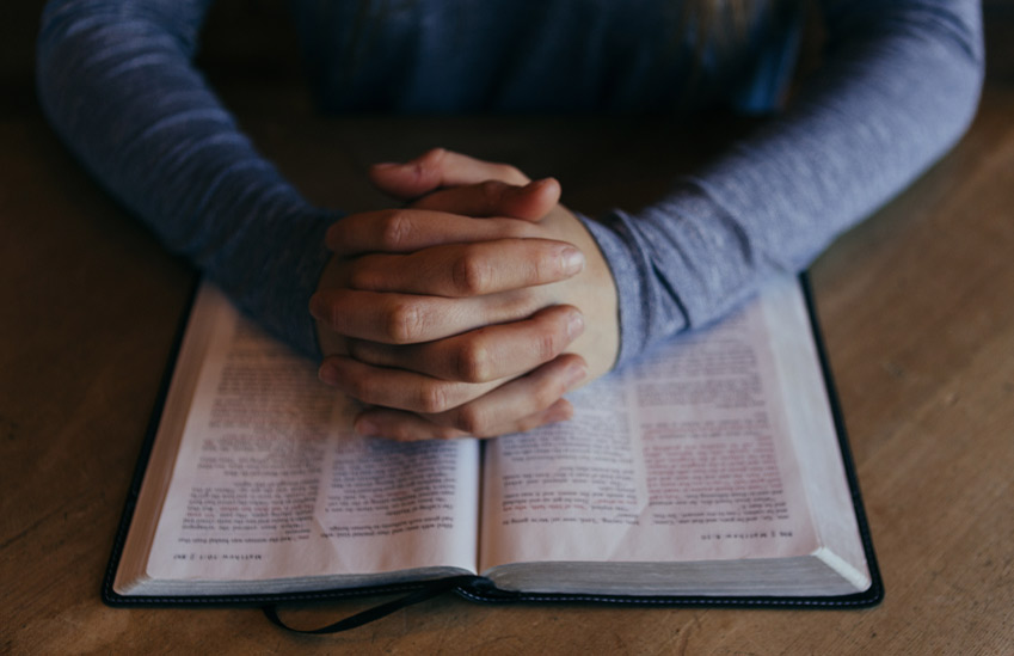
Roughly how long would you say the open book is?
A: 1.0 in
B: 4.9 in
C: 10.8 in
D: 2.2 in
C
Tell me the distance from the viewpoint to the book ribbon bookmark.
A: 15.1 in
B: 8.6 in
A
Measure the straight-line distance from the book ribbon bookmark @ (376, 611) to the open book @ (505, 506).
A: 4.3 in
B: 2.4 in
B
